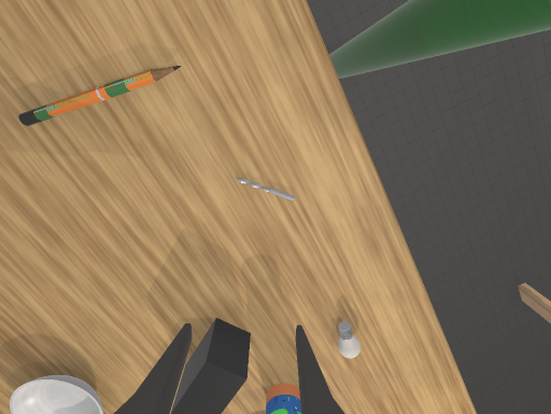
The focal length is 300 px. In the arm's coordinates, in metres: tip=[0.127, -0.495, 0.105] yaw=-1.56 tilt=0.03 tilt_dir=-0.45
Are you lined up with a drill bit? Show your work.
Drill bit: pixel (267, 189)
Spot straight below the gripper: (258, 195)
Offset right in the image ≈ 0.009 m
Offset up in the image ≈ 0.008 m
Image right, in the arm's axes = (cos(yaw), sin(yaw)) = (cos(-1.56), sin(-1.56)) = (0.011, -1.000)
Image up, in the arm's axes = (-sin(yaw), cos(yaw)) = (1.000, 0.011)
Move = offset right × image right + offset up × image up = 0.009 × (0.011, -1.000) + 0.008 × (1.000, 0.011) = (0.008, -0.009) m
Target = tip + move = (0.127, -0.495) + (0.008, -0.009) = (0.135, -0.504) m
Length of the move = √(0.008² + (-0.009)²) = 0.012 m
Lined up (within 0.02 m)? 0.012 < 0.02, so yes
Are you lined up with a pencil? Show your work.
Pencil: pixel (95, 95)
Spot straight below the gripper: (258, 195)
Offset right in the image ≈ -0.133 m
Offset up in the image ≈ 0.086 m
Image right, in the arm's axes = (cos(yaw), sin(yaw)) = (cos(-1.56), sin(-1.56)) = (0.011, -1.000)
Image up, in the arm's axes = (-sin(yaw), cos(yaw)) = (1.000, 0.011)
Move = offset right × image right + offset up × image up = -0.133 × (0.011, -1.000) + 0.086 × (1.000, 0.011) = (0.085, 0.134) m
Target = tip + move = (0.127, -0.495) + (0.085, 0.134) = (0.212, -0.361) m
Length of the move = √(0.085² + 0.134²) = 0.159 m
Lined up (within 0.02 m)? 0.159 ≥ 0.02, so no
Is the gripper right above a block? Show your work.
Block: pixel (214, 371)
Spot straight below the gripper: (258, 195)
Offset right in the image ≈ -0.038 m
Offset up in the image ≈ -0.156 m
Image right, in the arm's axes = (cos(yaw), sin(yaw)) = (cos(-1.56), sin(-1.56)) = (0.011, -1.000)
Image up, in the arm's axes = (-sin(yaw), cos(yaw)) = (1.000, 0.011)
Move = offset right × image right + offset up × image up = -0.038 × (0.011, -1.000) + (-0.156) × (1.000, 0.011) = (-0.156, 0.036) m
Target = tip + move = (0.127, -0.495) + (-0.156, 0.036) = (-0.029, -0.459) m
Length of the move = √((-0.156)² + 0.036²) = 0.160 m
Lined up (within 0.02 m)? 0.160 ≥ 0.02, so no
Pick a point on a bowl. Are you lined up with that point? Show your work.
Bowl: pixel (55, 397)
Spot straight below the gripper: (258, 195)
Offset right in the image ≈ -0.245 m
Offset up in the image ≈ -0.262 m
Image right, in the arm's axes = (cos(yaw), sin(yaw)) = (cos(-1.56), sin(-1.56)) = (0.011, -1.000)
Image up, in the arm's axes = (-sin(yaw), cos(yaw)) = (1.000, 0.011)
Move = offset right × image right + offset up × image up = -0.245 × (0.011, -1.000) + (-0.262) × (1.000, 0.011) = (-0.265, 0.242) m
Target = tip + move = (0.127, -0.495) + (-0.265, 0.242) = (-0.138, -0.253) m
Length of the move = √((-0.265)² + 0.242²) = 0.359 m
Lined up (within 0.02 m)? 0.359 ≥ 0.02, so no
